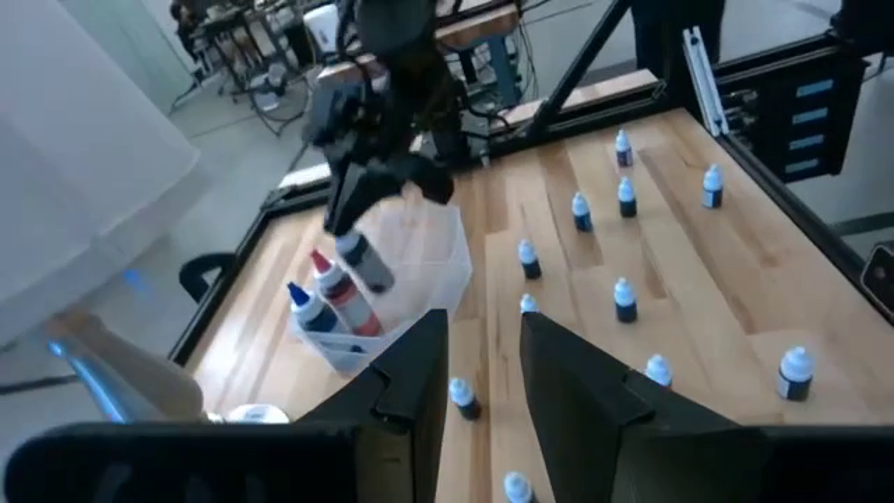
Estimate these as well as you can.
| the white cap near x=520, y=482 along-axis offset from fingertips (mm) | 143 |
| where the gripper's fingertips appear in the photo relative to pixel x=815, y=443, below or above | above |
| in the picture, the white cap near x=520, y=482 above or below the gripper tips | below |
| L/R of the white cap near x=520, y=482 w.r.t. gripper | right |
